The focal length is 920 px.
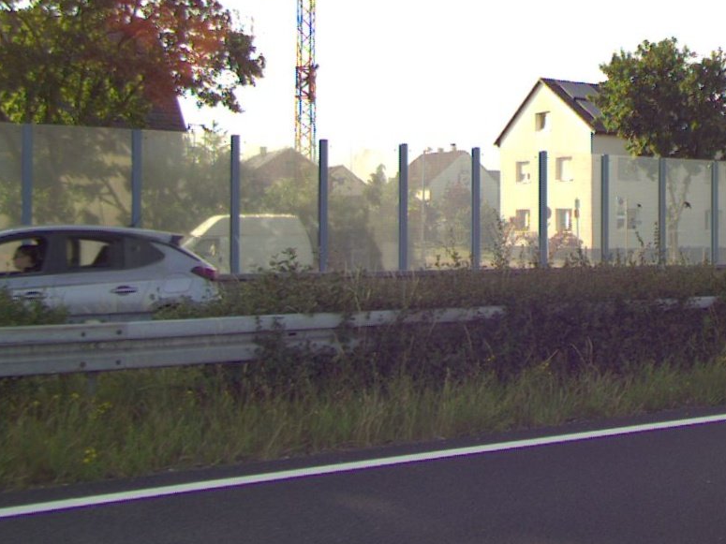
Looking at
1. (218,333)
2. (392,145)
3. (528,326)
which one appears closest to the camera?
(218,333)

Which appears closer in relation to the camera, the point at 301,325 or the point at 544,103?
the point at 301,325

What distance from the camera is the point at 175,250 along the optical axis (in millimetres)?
10099

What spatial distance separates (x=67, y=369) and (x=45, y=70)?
14.2 m

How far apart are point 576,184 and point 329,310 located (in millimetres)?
43252

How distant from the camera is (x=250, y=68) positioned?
23.2 metres

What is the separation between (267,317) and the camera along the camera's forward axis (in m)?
6.88

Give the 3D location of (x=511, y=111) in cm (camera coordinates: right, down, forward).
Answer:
(890, -922, 5426)

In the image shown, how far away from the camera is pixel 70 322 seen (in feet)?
21.1

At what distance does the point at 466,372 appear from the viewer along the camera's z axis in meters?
7.26

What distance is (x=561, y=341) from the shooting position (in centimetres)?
772

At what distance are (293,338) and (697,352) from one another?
10.7 feet

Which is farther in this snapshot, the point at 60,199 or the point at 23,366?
the point at 60,199

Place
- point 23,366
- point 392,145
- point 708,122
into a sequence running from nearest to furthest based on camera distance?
point 23,366 → point 392,145 → point 708,122

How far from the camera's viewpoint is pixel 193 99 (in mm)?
23867

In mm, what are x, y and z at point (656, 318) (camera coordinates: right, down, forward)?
(2661, 415, 8119)

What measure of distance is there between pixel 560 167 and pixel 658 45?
21.5m

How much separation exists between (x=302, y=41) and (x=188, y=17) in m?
27.6

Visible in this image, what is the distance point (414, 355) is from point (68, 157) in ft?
45.2

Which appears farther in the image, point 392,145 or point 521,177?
point 521,177

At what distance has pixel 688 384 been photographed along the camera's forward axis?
24.1 ft

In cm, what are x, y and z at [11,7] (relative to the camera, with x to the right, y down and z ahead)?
(-716, -528, 1997)

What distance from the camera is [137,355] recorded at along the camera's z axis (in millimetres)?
6545
